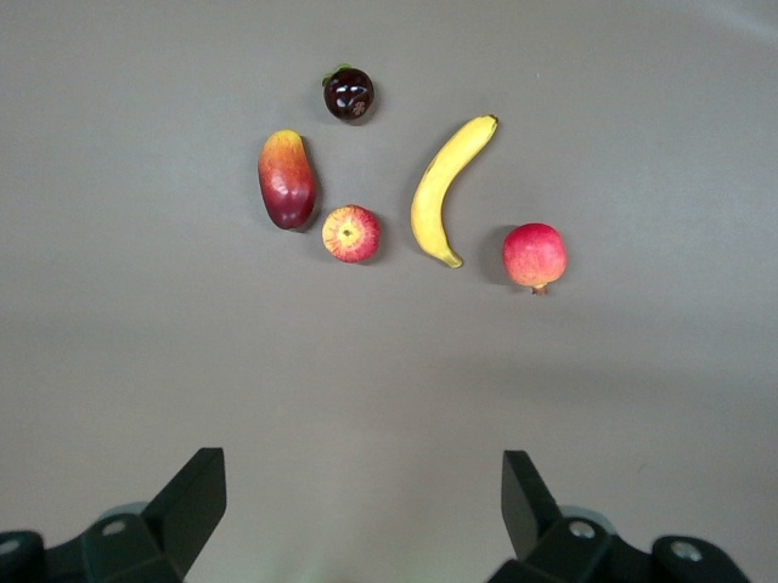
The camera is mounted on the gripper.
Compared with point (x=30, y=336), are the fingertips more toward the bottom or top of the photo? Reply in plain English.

The fingertips are closer to the bottom edge than point (x=30, y=336).

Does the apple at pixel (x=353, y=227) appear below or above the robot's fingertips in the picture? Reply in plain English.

The apple at pixel (x=353, y=227) appears above the robot's fingertips in the picture.

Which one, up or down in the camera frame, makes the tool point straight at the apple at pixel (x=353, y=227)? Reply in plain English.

To point right at the apple at pixel (x=353, y=227), the image-frame shift for the gripper is up.

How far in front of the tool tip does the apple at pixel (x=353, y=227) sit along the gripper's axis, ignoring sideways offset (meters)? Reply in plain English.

Along the gripper's pointing direction, the apple at pixel (x=353, y=227) lies ahead of the fingertips by 0.412 meters.

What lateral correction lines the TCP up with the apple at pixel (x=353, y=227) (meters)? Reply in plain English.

The arm's lateral step to align the jaws with the apple at pixel (x=353, y=227) is 0.038 meters to the left.

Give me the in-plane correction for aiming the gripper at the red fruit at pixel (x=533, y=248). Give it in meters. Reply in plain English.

The in-plane displacement between the gripper axis and the red fruit at pixel (x=533, y=248) amounts to 0.172 meters to the right and 0.084 meters up.

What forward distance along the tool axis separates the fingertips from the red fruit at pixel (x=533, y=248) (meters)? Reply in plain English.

Counting only the direction the gripper points, the red fruit at pixel (x=533, y=248) is ahead of the jaw tips by 0.391 meters.

